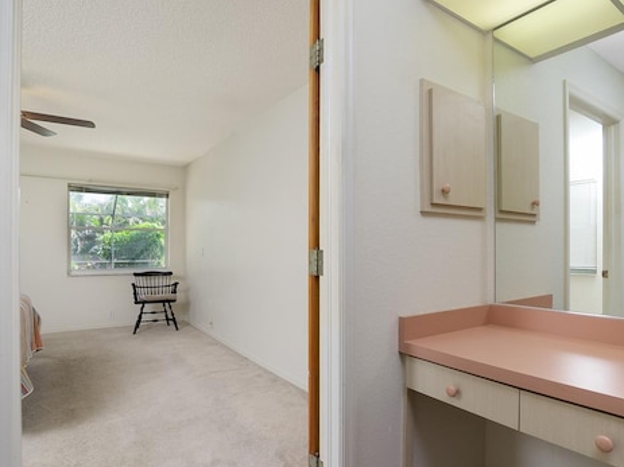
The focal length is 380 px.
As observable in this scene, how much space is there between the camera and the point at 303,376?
303 cm

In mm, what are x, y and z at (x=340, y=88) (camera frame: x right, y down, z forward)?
(103, -487, 1301)

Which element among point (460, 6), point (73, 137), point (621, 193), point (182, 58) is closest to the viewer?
point (621, 193)

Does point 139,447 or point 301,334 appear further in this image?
point 301,334

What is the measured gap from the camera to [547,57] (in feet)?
5.21

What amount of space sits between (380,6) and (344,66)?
31cm

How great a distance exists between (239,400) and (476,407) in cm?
215

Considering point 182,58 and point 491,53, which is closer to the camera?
point 491,53

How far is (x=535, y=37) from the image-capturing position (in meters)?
1.61

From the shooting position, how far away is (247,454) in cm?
208

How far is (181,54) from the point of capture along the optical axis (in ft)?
9.06

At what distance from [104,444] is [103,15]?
2.45 m

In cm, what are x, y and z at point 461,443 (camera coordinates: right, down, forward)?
(65, 92, 154)

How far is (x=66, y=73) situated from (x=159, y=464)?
2.83 metres

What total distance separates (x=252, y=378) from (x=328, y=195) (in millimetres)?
2540

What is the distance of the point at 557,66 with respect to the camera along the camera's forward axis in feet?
5.09

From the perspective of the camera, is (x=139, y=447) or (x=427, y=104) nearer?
(x=427, y=104)

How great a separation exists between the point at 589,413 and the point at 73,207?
6.41 metres

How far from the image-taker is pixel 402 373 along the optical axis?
1407mm

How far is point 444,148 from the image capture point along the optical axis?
59.3 inches

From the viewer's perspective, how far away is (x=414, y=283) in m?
1.43

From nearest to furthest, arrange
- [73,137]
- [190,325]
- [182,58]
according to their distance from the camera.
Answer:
[182,58] < [73,137] < [190,325]

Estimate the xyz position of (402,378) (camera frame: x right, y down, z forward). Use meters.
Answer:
(0.35, 0.56, 1.40)
